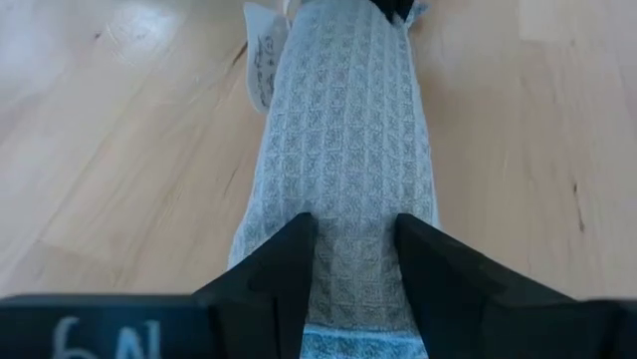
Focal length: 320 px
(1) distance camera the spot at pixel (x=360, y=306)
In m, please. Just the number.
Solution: 0.091
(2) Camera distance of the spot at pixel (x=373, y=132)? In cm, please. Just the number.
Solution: 11.4
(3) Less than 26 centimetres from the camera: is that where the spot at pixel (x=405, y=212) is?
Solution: yes
